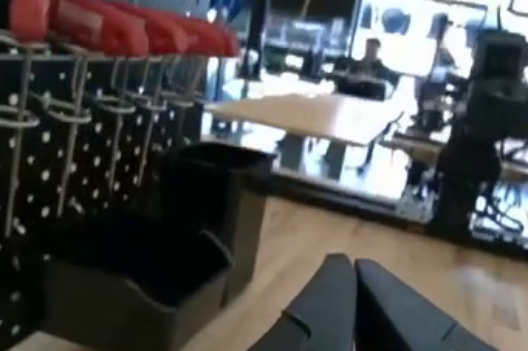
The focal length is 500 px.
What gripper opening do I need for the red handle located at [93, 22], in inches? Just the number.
1.1
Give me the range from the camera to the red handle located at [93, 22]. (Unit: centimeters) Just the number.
29.9
